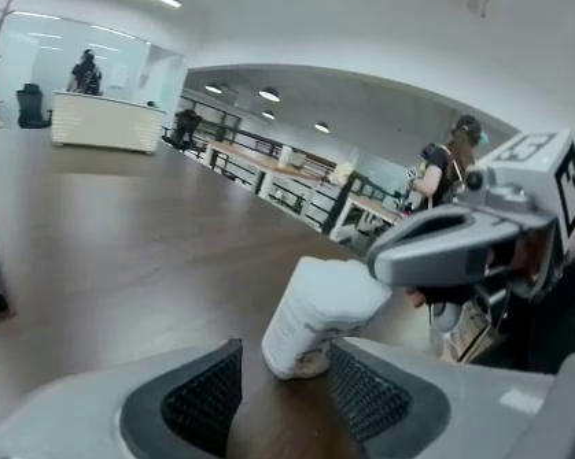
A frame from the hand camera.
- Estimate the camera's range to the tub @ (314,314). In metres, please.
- 0.105m
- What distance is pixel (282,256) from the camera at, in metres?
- 0.304m
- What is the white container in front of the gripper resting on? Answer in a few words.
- On the dark brown tabletop
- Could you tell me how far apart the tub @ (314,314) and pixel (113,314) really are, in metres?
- 0.145m
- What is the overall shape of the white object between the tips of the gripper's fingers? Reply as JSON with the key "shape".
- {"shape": "cylinder"}
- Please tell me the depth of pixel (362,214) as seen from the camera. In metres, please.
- 3.370m
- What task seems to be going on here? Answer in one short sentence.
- A gripper seems to be about to grasp a white container, with a second gripper close by.
